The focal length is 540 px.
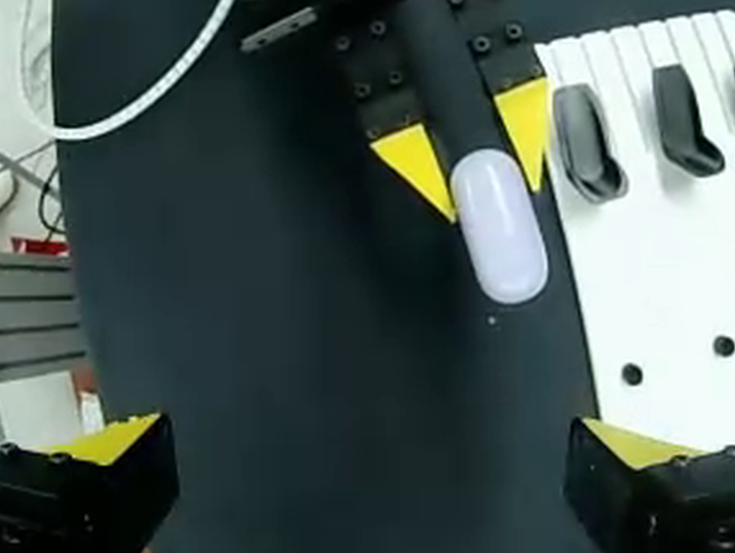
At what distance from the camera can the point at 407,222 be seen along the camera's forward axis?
1.054 feet

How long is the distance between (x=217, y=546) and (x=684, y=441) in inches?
12.77

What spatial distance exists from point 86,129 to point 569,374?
0.384 m

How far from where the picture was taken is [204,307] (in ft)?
1.157

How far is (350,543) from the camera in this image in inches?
13.09

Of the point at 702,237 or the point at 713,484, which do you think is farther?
the point at 702,237

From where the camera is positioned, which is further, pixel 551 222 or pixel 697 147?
pixel 551 222

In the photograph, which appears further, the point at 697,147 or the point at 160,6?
the point at 160,6

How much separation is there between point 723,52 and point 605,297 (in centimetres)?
17.5

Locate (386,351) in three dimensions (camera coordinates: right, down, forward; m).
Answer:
(0.012, 0.045, 0.325)

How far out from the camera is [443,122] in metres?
0.171

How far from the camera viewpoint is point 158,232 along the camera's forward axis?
0.361 metres

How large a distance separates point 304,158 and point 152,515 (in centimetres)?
27.4

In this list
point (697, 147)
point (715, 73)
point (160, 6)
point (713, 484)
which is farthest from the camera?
point (160, 6)

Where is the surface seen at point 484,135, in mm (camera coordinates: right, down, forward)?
(38, -45, 167)

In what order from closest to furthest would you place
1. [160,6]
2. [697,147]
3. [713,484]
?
[713,484] < [697,147] < [160,6]

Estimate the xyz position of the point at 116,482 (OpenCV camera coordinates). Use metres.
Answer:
(-0.040, 0.034, 0.077)

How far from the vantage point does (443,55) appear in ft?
0.562

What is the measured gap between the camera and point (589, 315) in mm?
291

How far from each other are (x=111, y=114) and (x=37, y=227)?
1.214 metres

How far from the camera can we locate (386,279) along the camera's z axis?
0.325 metres

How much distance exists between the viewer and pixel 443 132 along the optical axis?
17.2cm

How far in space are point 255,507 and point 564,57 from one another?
1.165 feet
